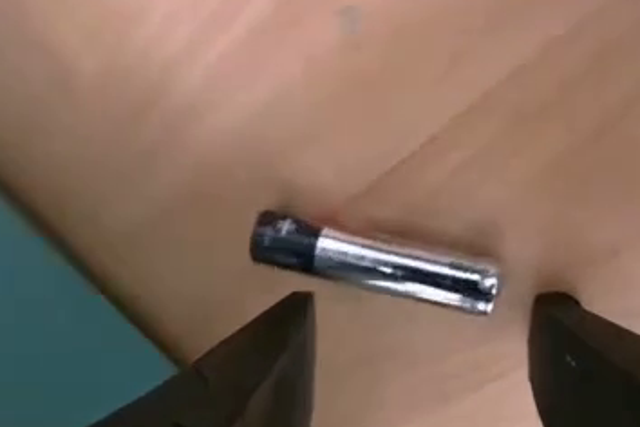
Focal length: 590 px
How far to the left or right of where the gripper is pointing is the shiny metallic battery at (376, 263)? Left 0.3 in
